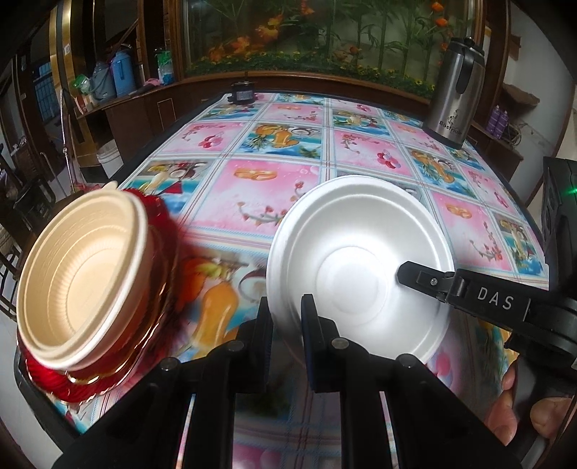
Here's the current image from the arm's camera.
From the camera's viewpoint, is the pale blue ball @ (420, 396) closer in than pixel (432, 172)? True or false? pale blue ball not visible
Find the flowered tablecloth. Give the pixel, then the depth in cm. (274, 180), 25.6 centimeters
